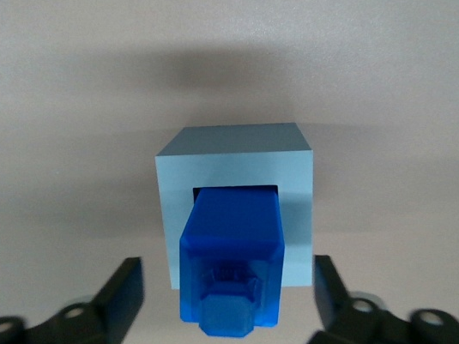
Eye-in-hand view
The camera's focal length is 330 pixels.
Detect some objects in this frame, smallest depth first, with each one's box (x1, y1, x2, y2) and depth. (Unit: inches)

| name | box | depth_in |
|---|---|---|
| blue plastic block | [180, 186, 285, 337] | 5.7 |
| light blue box | [155, 124, 313, 289] | 7.5 |

